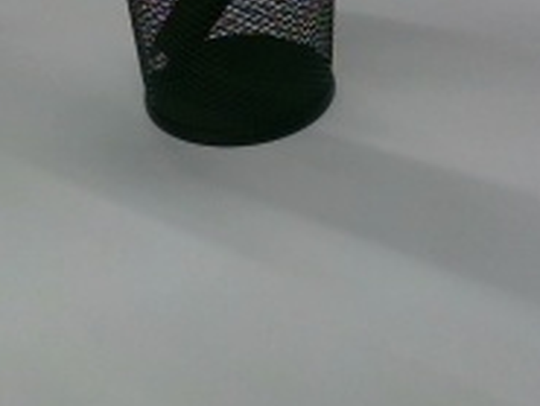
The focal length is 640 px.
Depth comparison between the spot at pixel column 512, row 334 and the cup located at column 232, row 16: which is farther? Answer in a sentence. The more distant is the cup located at column 232, row 16.
distance from the cup located at column 232, row 16 to the spot at pixel column 124, row 205 in m? Tell me briefly. approx 0.077 m
Depth reading at the spot at pixel column 488, row 205 in m? Tell me briefly. Roughly 0.226 m from the viewpoint.
how far apart the spot at pixel column 512, row 334 and the spot at pixel column 488, row 205
(in m) Tell me briefly. approx 0.054 m
What's the camera's distance to the spot at pixel column 477, row 258 in m? Answer in a sentence. The camera is 0.208 m from the spot at pixel column 477, row 258.
Camera distance of the spot at pixel column 290, row 226 in m? Tell me briefly. Depth: 0.221 m.
Work out how far the spot at pixel column 450, row 252 is from the camera's viewpoint. (in m) Tell me briefly. Approximately 0.210 m.
